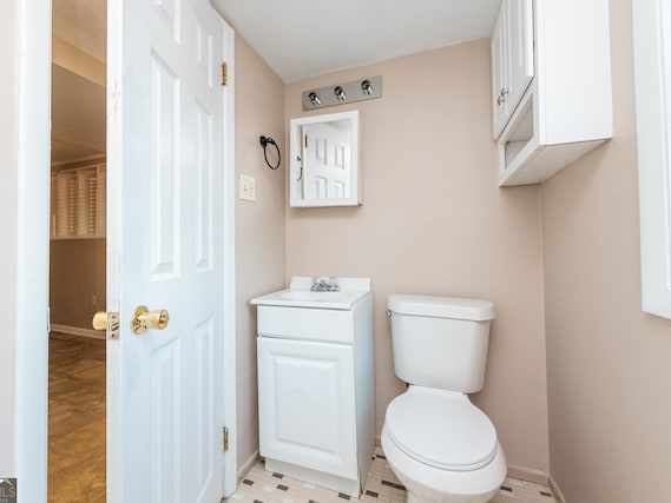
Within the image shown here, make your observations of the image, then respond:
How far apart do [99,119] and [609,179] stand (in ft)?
9.87

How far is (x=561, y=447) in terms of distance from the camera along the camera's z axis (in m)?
1.32

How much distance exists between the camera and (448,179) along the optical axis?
5.28ft

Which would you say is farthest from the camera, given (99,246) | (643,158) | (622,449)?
(99,246)

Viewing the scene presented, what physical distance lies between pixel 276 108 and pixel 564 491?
90.1 inches

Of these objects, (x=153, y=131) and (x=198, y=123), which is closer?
(x=153, y=131)

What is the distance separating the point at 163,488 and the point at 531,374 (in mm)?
1562

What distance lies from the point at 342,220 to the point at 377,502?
134cm

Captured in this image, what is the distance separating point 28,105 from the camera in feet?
2.01

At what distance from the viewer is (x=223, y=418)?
1268 millimetres

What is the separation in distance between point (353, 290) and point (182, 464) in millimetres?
1076

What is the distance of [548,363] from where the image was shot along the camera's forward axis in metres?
1.44

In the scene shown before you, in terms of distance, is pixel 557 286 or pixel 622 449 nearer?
pixel 622 449

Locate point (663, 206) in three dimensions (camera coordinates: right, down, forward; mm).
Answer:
(697, -96, 688)

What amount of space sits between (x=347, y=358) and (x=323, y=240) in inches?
28.9

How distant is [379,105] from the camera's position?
67.8 inches

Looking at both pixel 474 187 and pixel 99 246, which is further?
pixel 99 246

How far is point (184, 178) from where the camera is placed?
0.98 m

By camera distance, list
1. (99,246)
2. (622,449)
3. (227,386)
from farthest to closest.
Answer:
(99,246)
(227,386)
(622,449)

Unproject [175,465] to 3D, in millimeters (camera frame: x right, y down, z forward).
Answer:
(-503, 670, 921)

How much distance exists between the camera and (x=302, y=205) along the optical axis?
174 cm

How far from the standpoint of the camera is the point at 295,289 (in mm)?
1811

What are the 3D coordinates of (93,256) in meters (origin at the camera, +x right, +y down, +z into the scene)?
(-2.94, 0.06, 3.53)
